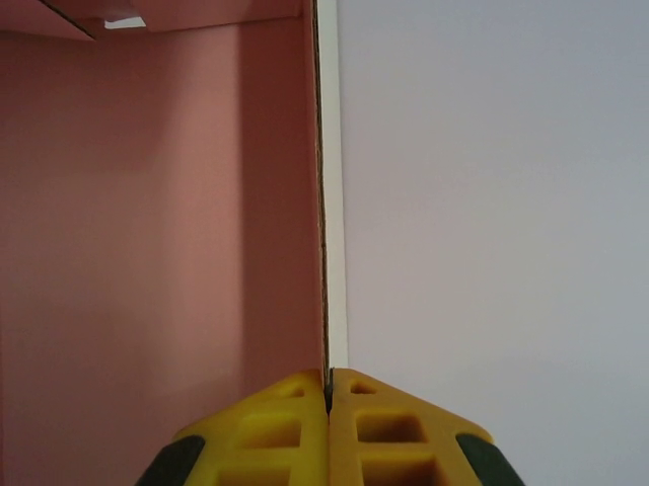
How far away from the viewer does the surface at 389,140 sit?
Options: 21 centimeters | 32 centimeters | 14 centimeters | 48 centimeters

48 centimeters

How far away from the viewer does the surface at 548,115 sit?
Options: 91 centimeters | 42 centimeters

42 centimeters

How far away from the viewer does the surface at 393,60 sit?
Options: 32 centimeters | 49 centimeters | 21 centimeters

49 centimeters

How far away from the viewer does the surface at 419,450 sit?
Options: 6 centimeters | 9 centimeters

6 centimeters

How far away from the viewer does the surface at 460,426 sit?
Options: 7 centimeters | 16 centimeters | 10 centimeters

7 centimeters

How far away from the viewer does the surface at 417,431 sit?
Options: 13 centimeters | 25 centimeters | 7 centimeters

7 centimeters

Could you estimate how far the surface at 317,385 is from the camera?
Options: 38 centimeters | 18 centimeters | 8 centimeters

8 centimeters

